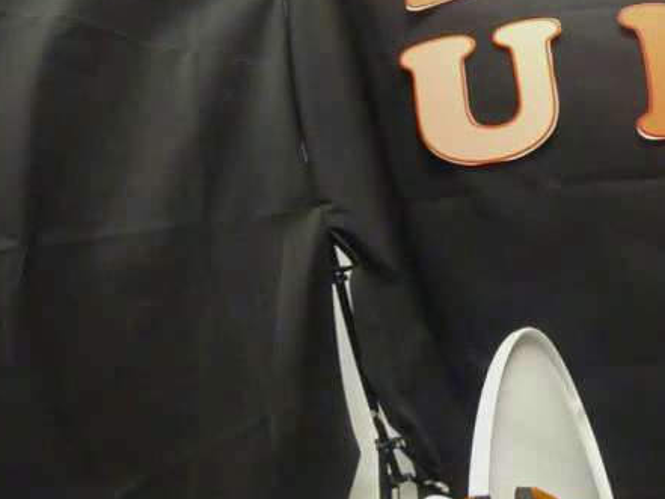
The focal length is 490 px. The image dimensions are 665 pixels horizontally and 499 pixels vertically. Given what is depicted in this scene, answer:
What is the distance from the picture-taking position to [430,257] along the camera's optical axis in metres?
1.070

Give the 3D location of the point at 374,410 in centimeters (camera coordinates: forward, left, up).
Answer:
(122.1, -9.3, -47.5)

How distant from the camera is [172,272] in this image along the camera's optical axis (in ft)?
2.561

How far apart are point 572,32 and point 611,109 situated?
20.7 centimetres

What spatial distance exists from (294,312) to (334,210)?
28.8cm

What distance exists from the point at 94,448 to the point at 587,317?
0.904 m

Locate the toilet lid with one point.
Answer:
[536,433]

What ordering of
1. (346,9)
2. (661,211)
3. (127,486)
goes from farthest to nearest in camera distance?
(346,9)
(661,211)
(127,486)

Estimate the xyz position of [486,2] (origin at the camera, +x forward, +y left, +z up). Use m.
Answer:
(0.910, -0.274, 0.622)

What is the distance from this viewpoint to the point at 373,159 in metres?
1.114

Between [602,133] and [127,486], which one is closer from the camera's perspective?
[127,486]

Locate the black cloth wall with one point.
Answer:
[50, 266]

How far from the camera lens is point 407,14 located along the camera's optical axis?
1.010 m

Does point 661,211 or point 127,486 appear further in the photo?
point 661,211

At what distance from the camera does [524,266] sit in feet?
3.047

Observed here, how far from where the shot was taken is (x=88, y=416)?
0.585m

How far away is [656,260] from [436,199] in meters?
0.476

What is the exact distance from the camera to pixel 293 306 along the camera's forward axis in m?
1.025

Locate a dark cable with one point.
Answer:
[370,388]

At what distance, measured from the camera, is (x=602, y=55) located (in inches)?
30.97
